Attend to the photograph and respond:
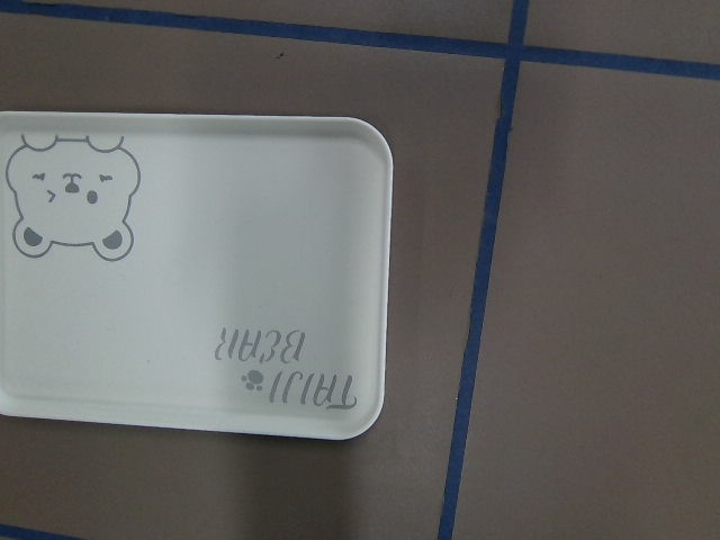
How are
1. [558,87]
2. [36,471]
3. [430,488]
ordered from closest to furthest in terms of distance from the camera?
1. [558,87]
2. [430,488]
3. [36,471]

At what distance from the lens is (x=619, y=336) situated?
35.7 centimetres

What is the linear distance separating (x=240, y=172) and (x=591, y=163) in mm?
241

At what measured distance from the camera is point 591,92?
13.68 inches

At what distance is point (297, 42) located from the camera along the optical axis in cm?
36.1

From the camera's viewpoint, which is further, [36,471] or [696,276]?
[36,471]

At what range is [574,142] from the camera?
35.0 centimetres

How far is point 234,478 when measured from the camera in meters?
0.384

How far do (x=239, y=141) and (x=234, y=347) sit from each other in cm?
14.7

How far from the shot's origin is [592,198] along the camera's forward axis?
352 millimetres

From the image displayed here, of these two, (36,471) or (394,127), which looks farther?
(36,471)

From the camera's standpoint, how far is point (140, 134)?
1.221 feet

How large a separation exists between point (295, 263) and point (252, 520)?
19.4 centimetres

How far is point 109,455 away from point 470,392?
0.273 meters

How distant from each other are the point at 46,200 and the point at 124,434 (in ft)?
0.599

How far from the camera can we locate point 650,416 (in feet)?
1.176

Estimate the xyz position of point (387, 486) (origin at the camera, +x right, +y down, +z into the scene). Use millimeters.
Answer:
(19, 158, 376)

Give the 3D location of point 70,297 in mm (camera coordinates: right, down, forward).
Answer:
(-215, 22, 385)

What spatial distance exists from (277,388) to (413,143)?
19.9 centimetres

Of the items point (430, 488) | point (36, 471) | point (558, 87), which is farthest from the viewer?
point (36, 471)

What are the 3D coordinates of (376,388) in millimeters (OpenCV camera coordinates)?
(11, 85, 369)

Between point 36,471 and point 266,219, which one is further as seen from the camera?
point 36,471

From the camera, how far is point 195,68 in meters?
0.367
